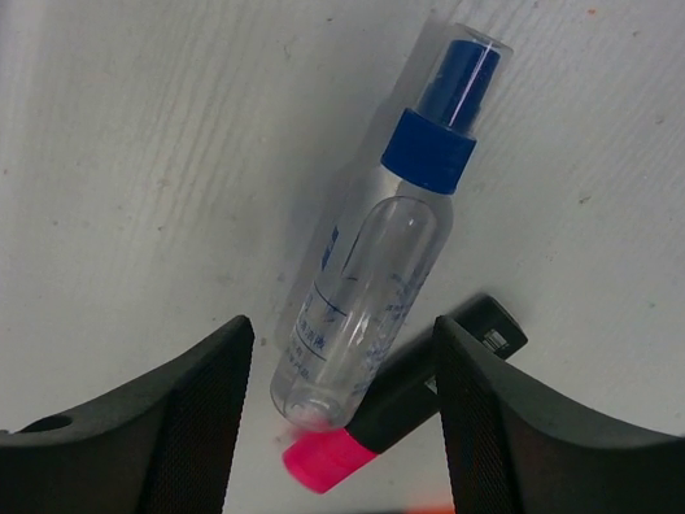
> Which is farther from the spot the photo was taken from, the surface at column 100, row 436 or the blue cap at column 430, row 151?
The blue cap at column 430, row 151.
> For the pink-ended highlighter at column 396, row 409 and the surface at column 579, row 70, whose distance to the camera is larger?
The pink-ended highlighter at column 396, row 409.
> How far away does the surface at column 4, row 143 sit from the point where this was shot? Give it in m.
0.153 metres.
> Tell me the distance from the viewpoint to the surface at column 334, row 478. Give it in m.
0.198 metres.
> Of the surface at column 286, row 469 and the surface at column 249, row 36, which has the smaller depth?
The surface at column 249, row 36.
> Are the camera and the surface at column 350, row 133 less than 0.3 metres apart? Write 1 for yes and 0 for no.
1
